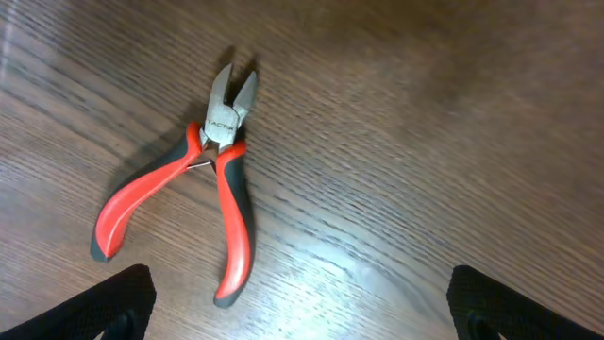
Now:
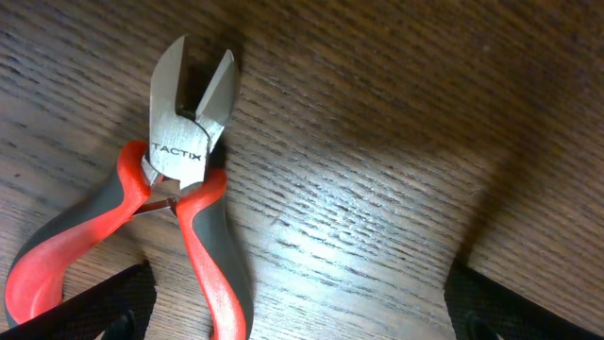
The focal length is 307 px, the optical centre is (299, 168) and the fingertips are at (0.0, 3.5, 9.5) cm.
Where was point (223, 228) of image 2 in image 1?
[241, 179]
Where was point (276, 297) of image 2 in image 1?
[272, 245]
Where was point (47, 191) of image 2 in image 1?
[133, 156]
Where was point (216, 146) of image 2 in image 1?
[241, 125]
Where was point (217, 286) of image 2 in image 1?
[234, 219]
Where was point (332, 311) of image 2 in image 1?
[312, 258]
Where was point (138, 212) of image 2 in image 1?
[191, 164]
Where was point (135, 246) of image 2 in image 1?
[180, 198]
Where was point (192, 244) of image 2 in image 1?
[221, 183]
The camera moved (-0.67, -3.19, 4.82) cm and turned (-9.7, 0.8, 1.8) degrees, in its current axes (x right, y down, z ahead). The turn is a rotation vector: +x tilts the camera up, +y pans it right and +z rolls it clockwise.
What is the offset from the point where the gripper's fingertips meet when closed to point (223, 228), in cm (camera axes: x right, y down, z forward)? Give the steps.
Match in image 1: (241, 179)
Lens distortion: small
Without the rotation = (241, 179) rotated by (9.7, -0.8, -1.8) degrees = (236, 129)
Shift in y = 129 − 228 = -99 px
Pixels from centre = 129 − 168 = -39 px
Depth = (focal length × move down − pixels from centre × move ahead) / shift = (307 × (-3.19) − (-39) × 4.82) / (-99) = (-979.33 − (-187.98)) / (-99) = -791.35 / (-99) = 8.0 cm
Right of the camera = (x − centre x) × depth / focal length = (223 − 299) × 8.0 / 307 = -2.0 cm
Down from the camera = (y − centre y) × depth / focal length = (228 − 168) × 8.0 / 307 = 1.6 cm
Offset = (right, down, depth) − fingertips = (-2.0, 1.6, 8.0) − (0.0, 3.5, 9.5) = (-2.0, -1.9, -1.5) cm
Would the fingertips close on that exact spot? no
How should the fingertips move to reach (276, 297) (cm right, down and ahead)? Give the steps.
Match in image 1: (272, 245)
Lens distortion: small
Without the rotation = (272, 245) rotated by (9.7, -0.8, -1.8) degrees = (270, 192)
Shift in y = 192 − 297 = -105 px
Pixels from centre = 192 − 168 = 24 px
Depth = (focal length × move down − pixels from centre × move ahead) / shift = (307 × (-3.19) − 24 × 4.82) / (-105) = (-979.33 − 115.68) / (-105) = -1095.01 / (-105) = 10.4 cm
Right of the camera = (x − centre x) × depth / focal length = (276 − 299) × 10.4 / 307 = -0.8 cm
Down from the camera = (y − centre y) × depth / focal length = (297 − 168) × 10.4 / 307 = 4.4 cm
Offset = (right, down, depth) − fingertips = (-0.8, 4.4, 10.4) − (0.0, 3.5, 9.5) = (-0.8, 0.9, 0.9) cm
Would the fingertips close on that exact spot? maybe
